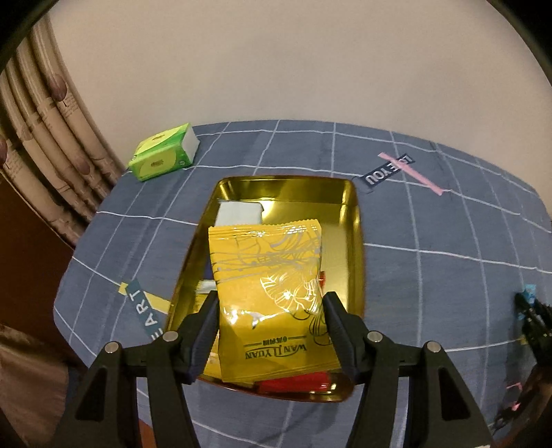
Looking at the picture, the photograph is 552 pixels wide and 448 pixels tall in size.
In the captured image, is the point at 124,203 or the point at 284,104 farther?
the point at 284,104

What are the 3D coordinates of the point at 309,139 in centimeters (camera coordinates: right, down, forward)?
(7.2, -19.1, 37.5)

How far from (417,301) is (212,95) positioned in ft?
1.859

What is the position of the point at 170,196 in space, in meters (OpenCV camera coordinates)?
(-0.182, -0.073, 0.343)

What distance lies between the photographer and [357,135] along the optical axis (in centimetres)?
36.8

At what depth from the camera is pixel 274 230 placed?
0.136 metres

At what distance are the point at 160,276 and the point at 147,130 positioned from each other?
0.556 metres

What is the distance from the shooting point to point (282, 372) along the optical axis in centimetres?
9.8

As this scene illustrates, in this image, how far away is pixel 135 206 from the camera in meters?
0.352

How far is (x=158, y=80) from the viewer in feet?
1.266

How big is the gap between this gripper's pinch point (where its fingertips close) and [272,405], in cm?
13.5

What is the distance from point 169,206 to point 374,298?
13.15 inches

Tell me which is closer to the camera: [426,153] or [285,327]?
[285,327]

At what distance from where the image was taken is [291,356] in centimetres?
9.9

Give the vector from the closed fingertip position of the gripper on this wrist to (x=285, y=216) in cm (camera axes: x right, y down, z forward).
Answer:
(1.8, -6.3, 15.0)

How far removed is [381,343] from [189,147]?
0.436m

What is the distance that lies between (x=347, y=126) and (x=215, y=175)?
0.294m

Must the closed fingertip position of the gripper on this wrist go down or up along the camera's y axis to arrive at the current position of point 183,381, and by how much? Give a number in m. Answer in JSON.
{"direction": "down", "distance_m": 0.019}

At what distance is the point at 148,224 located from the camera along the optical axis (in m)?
0.315

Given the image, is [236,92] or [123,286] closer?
[123,286]

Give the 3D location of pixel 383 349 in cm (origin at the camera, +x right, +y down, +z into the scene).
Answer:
(4.2, 4.2, 6.3)

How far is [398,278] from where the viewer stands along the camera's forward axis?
214mm

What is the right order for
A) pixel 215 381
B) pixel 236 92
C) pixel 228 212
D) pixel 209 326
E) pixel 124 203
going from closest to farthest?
pixel 209 326, pixel 215 381, pixel 228 212, pixel 124 203, pixel 236 92

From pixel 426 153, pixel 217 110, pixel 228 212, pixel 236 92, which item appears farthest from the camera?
pixel 217 110

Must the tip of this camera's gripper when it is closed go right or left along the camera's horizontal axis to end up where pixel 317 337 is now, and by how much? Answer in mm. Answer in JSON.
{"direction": "right", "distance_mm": 24}

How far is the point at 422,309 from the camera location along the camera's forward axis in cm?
18.8

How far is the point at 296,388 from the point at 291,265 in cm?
11.2
